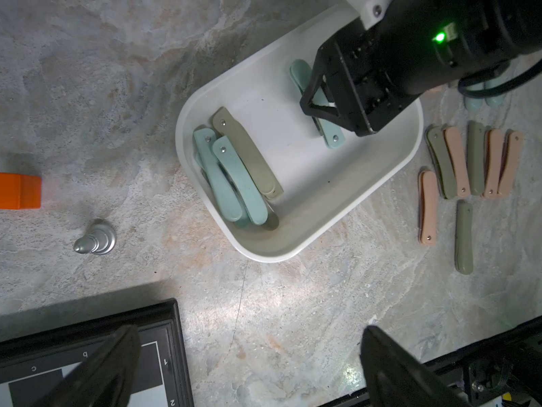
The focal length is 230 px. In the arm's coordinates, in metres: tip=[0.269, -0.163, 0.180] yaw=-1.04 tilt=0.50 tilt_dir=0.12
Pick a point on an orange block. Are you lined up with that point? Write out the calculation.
Orange block: pixel (8, 191)
Spot straight below the gripper: (215, 253)
Error right in the image ≈ -0.176 m
Error up in the image ≈ 0.064 m
Image right, in the arm's axes = (cos(yaw), sin(yaw)) = (cos(-1.04), sin(-1.04)) = (0.506, -0.862)
Image up, in the arm's axes = (-sin(yaw), cos(yaw)) = (0.862, 0.506)
Move = error right · image right + error up · image up = -0.176 · (0.506, -0.862) + 0.064 · (0.862, 0.506) = (-0.034, 0.184) m
Goal = tip + move = (0.269, -0.163) + (-0.034, 0.184) = (0.235, 0.021) m
Distance to move = √((-0.034)² + 0.184²) = 0.187 m
Lined up (within 0.02 m)? 0.187 ≥ 0.02, so no
